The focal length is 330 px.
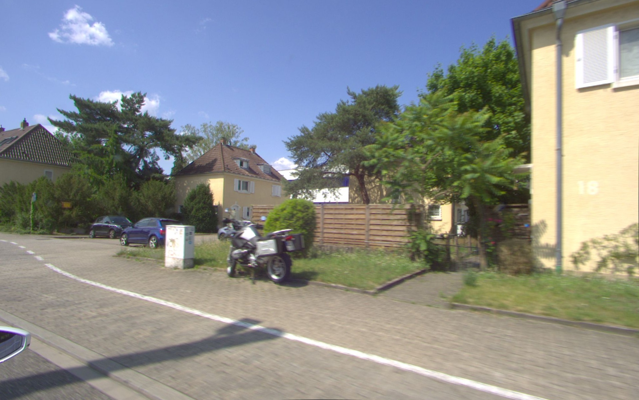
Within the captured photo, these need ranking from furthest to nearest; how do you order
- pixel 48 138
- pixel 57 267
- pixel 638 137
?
pixel 48 138 > pixel 57 267 > pixel 638 137

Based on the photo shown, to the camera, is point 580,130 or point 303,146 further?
point 303,146

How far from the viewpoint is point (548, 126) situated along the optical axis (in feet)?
26.7

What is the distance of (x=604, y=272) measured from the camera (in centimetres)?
738

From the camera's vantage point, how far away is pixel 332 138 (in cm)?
2667

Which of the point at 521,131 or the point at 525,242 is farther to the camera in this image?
the point at 521,131

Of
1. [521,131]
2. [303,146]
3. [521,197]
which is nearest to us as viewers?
[521,131]

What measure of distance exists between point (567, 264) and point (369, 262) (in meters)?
4.70

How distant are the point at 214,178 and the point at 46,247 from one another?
23010 mm

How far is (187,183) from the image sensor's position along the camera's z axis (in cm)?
3859

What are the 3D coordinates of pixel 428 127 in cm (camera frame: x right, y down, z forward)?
(291, -201, 876)

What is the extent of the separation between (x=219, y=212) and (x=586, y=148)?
32.8m

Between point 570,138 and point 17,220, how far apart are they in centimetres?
3448

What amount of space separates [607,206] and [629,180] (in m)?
0.67

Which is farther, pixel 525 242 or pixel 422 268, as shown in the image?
pixel 422 268

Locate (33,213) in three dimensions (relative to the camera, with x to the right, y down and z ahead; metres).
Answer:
(-19.41, 0.51, 22.15)

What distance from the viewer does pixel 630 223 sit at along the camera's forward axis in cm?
720

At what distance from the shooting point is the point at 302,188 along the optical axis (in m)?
24.7

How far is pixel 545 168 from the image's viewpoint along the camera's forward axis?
8.13m

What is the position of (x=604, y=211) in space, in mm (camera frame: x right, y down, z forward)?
(6467, 126, 7429)

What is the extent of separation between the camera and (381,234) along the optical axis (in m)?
10.8

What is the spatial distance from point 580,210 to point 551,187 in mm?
755

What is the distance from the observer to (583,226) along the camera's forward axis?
764 centimetres
